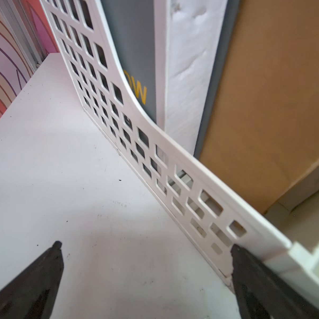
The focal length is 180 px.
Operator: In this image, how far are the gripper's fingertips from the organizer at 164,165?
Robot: 5.3 cm
